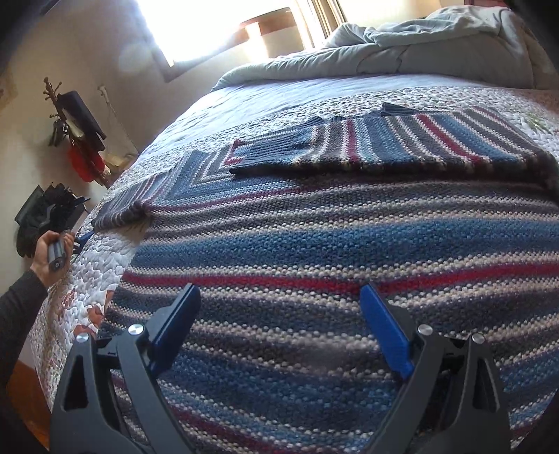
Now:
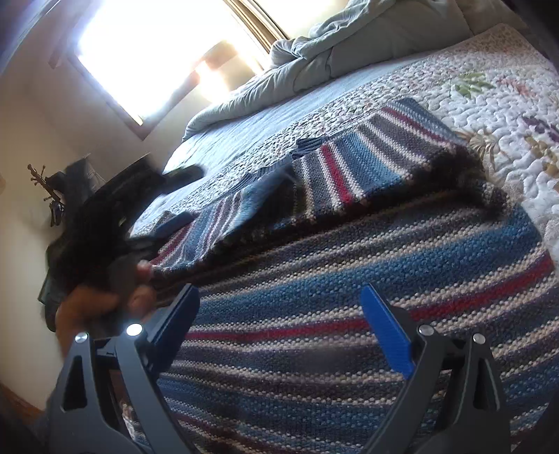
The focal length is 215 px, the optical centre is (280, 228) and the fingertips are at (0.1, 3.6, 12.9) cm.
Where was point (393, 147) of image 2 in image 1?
[498, 137]
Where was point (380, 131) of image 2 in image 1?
[479, 122]
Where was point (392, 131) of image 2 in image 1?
[492, 125]
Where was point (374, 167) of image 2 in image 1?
[475, 145]
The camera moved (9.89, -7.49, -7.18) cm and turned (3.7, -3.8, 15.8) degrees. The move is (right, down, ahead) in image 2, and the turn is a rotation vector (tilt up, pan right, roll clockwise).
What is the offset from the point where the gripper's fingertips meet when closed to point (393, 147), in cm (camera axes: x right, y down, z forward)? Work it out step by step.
Match in image 1: (498, 137)
Lens distortion: too large to triangulate
Estimated depth ~ 19.0 cm
Right of the camera ~ 11.8 cm
Down from the camera ~ -8.5 cm
Offset = (right, down, depth) - fingertips = (11.8, -8.5, 19.0) - (0.1, 3.6, 12.9) = (11.7, -12.1, 6.1) cm
Between the fingers? no
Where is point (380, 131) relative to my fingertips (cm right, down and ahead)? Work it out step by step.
Match in image 1: (479, 122)
Lens distortion: too large to triangulate
Estimated depth ~ 22.5 cm
Right of the camera ~ 12.4 cm
Down from the camera ~ -12.1 cm
Offset = (right, down, depth) - fingertips = (12.4, -12.1, 22.5) - (0.1, 3.6, 12.9) = (12.3, -15.7, 9.6) cm
Between the fingers? no
